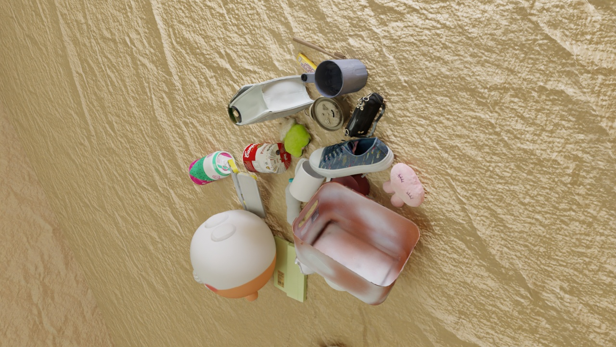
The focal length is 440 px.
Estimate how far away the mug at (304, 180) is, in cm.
121.4
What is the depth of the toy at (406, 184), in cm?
103.2
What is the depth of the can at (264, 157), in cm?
127.8
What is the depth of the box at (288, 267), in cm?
138.4
